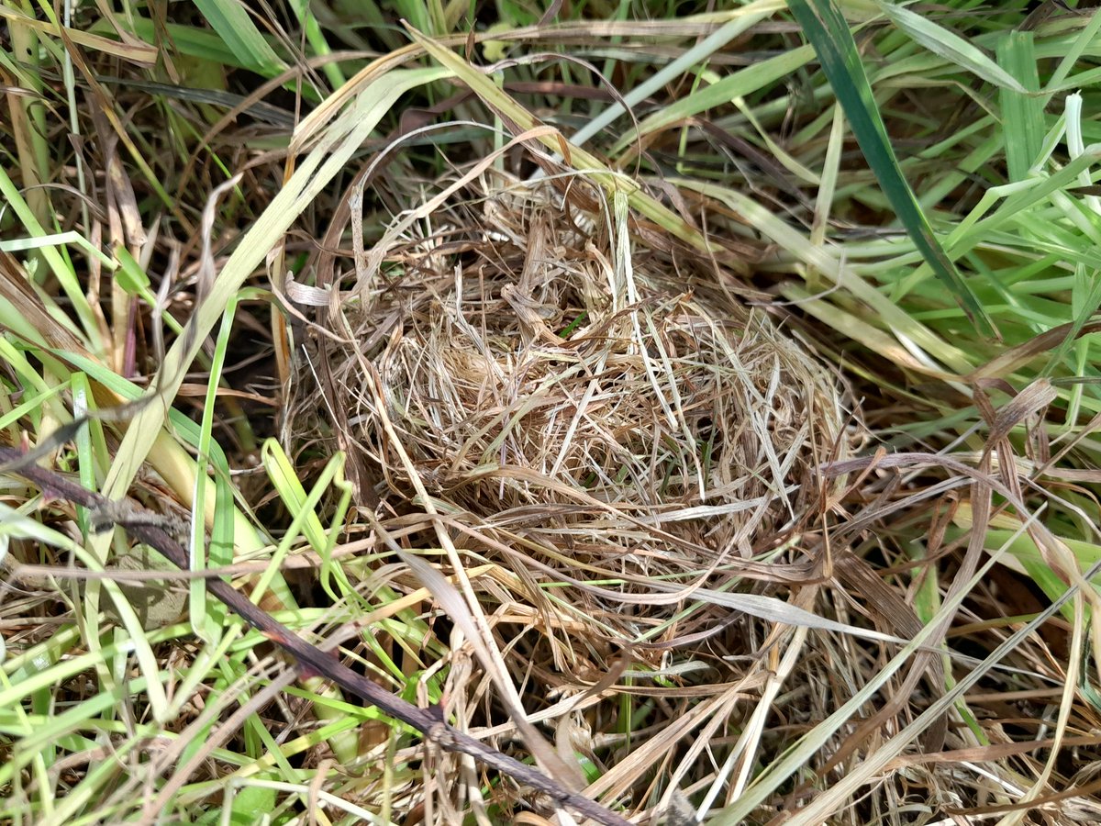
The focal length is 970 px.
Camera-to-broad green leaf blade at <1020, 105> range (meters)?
0.249 m
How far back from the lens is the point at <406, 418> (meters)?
0.251 m
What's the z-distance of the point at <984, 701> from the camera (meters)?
0.271 m
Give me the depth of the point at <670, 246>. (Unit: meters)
0.278 m
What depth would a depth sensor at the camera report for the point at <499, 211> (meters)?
0.276 m
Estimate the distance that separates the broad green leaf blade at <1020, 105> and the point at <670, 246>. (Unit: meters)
0.096 m
